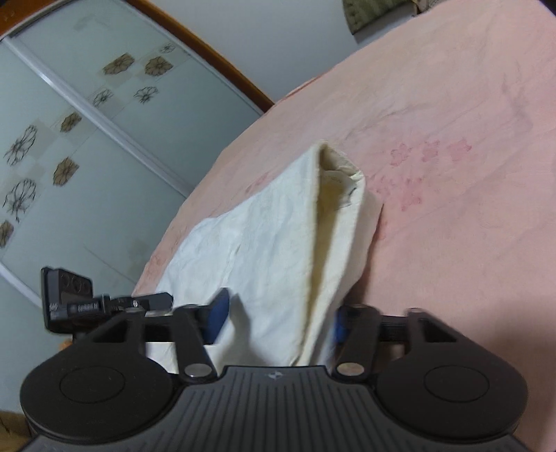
Taking depth into account, what's the distance between pixel (129,83) and pixel (499,187)? Answer: Close to 155.3 cm.
Taking depth into account, what's the distance between pixel (265,30) and pixel (223,83)? Answer: Close to 45.2 cm.
Taking depth into account, what's the distance between pixel (126,175) and pixel (138,329)? Answer: Close to 117.1 cm.
In this picture, how far from the camera is pixel (138,329)? Answer: About 7.3 cm from the camera.
Give the depth of pixel (126,175) relative to the camera. Answer: Pixel (126,175) sits about 99.8 cm away.
Does pixel (476,190) appear deeper in the image than pixel (265,30)? Answer: Nope.
If you measured from the camera, would pixel (499,187) or pixel (129,83) be closer? Answer: Pixel (499,187), I think.
